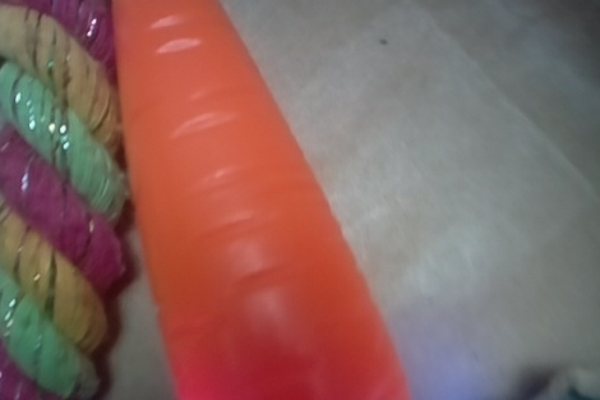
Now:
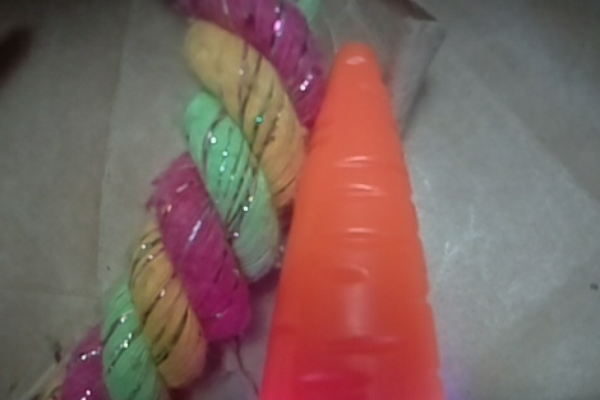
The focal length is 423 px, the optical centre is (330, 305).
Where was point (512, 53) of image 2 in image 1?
out of view
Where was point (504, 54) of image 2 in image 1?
out of view
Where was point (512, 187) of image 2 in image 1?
out of view
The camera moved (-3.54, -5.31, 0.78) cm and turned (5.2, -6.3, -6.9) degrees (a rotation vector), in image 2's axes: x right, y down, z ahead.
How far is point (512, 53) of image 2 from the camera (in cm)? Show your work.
Same point in image 1: out of view, so can't triangulate
Depth by eye ≈ 8.7 cm
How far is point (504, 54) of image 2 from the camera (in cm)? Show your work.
Same point in image 1: out of view, so can't triangulate
Depth by eye ≈ 8.7 cm
